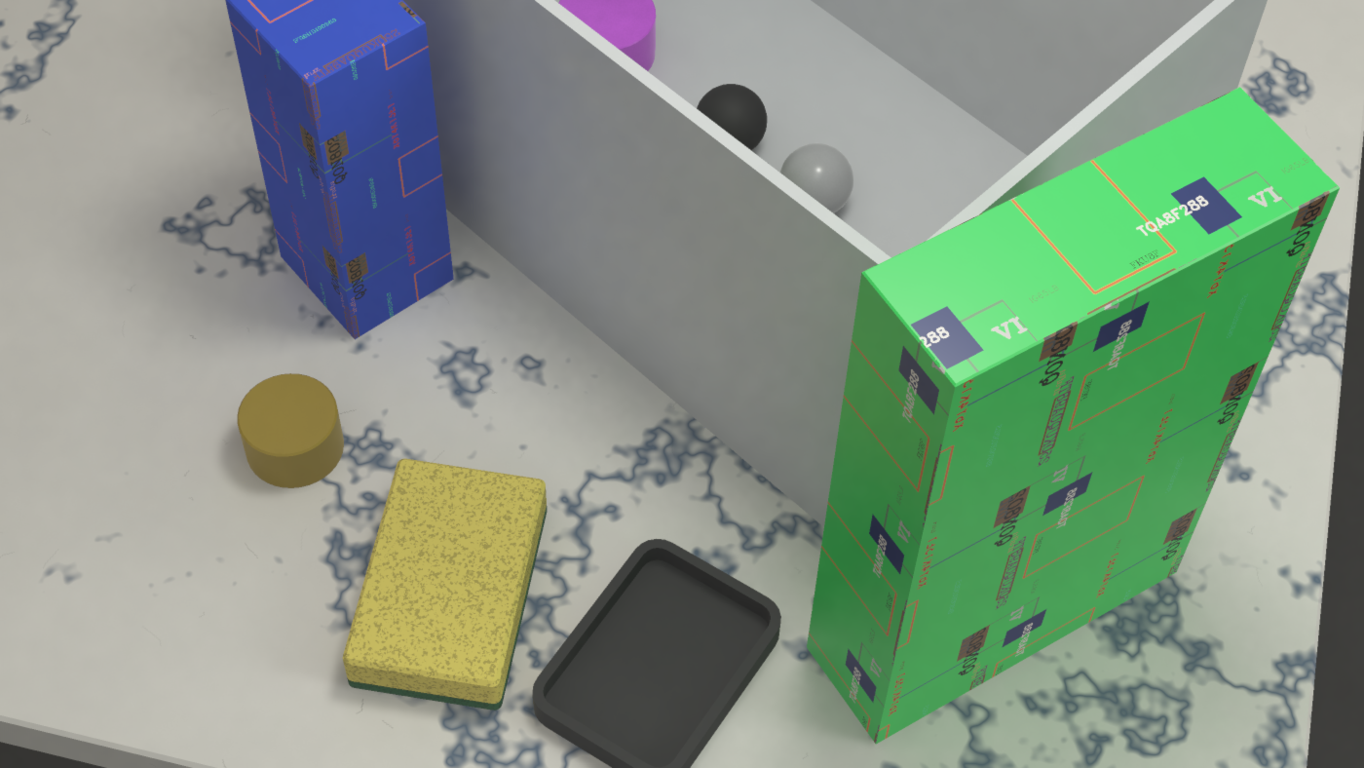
### Is the surface at (384, 613) at less than 70 centimeters from the camera?
No.

### Do you think the surface at (983, 113) or the box seen at (1051, 403) is closer to the camera?
box seen at (1051, 403)

### Where along the depth axis is the sponge seen at (446, 585), counting from the camera (cm)?
101.5

### Say how far the sponge seen at (446, 585) is from the surface at (1162, 28). Report lengths in cm.
43.8

### Quick one: the cylinder seen at (290, 430) or the surface at (741, 47), which is farther out from the camera?
surface at (741, 47)

### I'd like the distance from the camera to the surface at (1162, 28). Report lengths in cm.
106.0

### Need depth of the surface at (32, 645) from the camera. Report lengths in cm.
102.3

### How far does the camera sit from the surface at (621, 48) (cm)?
119.7

